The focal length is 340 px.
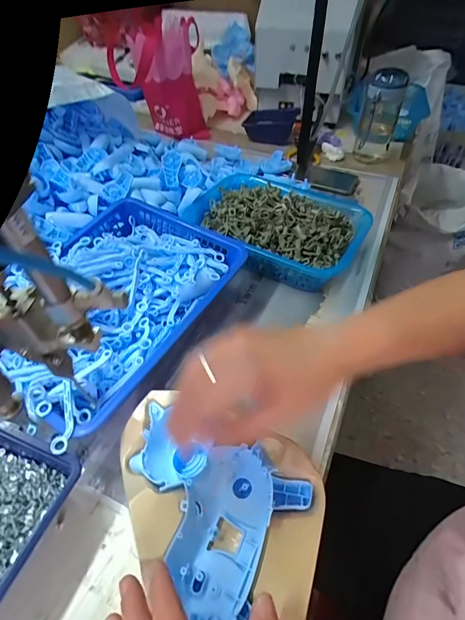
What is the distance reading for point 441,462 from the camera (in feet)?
3.338

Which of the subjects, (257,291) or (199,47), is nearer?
(257,291)

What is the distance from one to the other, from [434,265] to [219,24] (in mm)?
1028

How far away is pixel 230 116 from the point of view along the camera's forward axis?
3.233 ft

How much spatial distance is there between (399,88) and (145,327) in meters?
0.655

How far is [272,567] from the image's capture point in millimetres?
254

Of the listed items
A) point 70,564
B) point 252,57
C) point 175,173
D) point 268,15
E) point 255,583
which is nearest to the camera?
point 255,583

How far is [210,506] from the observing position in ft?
0.921

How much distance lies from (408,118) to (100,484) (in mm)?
957

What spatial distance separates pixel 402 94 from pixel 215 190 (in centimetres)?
43.9

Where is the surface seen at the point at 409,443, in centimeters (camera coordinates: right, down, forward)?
(54.3, 40.8, 104.5)

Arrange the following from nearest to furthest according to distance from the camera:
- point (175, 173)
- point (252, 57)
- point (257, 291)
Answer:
point (257, 291) < point (175, 173) < point (252, 57)

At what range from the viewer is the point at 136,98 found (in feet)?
3.473

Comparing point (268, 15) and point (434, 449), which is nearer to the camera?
point (268, 15)

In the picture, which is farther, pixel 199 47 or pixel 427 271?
pixel 427 271

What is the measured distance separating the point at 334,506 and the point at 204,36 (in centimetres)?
129.8

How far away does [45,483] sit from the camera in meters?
0.288

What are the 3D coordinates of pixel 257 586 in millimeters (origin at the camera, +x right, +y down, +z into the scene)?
(18, 198, 244)

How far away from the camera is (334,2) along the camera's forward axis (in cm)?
74.6

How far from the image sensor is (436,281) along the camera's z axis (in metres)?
0.304

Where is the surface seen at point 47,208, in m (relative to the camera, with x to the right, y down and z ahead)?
(-0.268, -0.146, 0.494)

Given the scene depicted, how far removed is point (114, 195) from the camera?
1.710 feet

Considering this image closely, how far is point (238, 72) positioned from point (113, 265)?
2.757 feet
